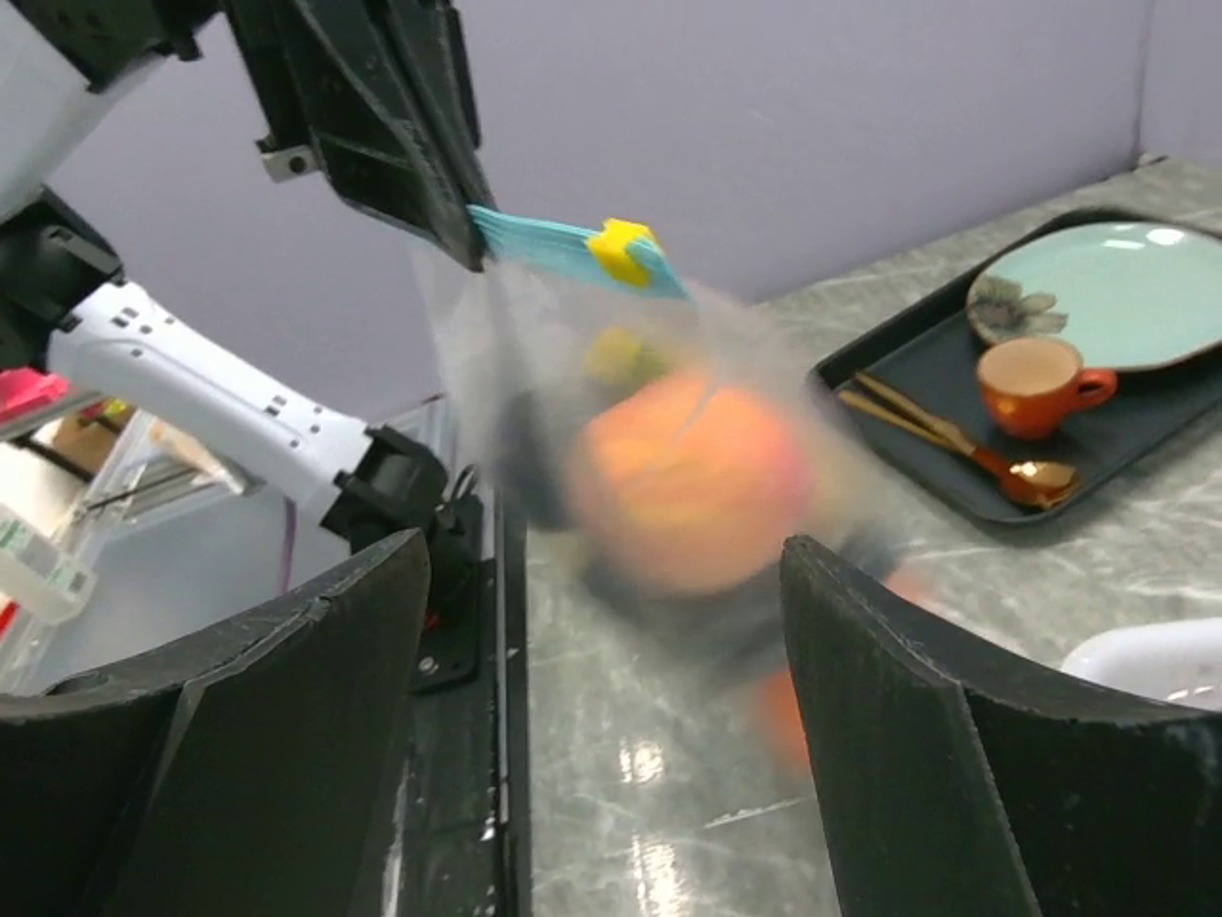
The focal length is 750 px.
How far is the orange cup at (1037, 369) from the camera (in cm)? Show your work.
Actual span ≈ 6.5 cm
Endpoints: (1018, 338), (1065, 414)
Span in pixels = sqrt((1065 - 1018)^2 + (414 - 338)^2) = 89 px
Distance from the camera = focal length * actual span / span in pixels = 750 * 6.5 / 89 = 54.8 cm
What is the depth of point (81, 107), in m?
0.339
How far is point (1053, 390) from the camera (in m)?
0.500
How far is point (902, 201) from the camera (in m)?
0.780
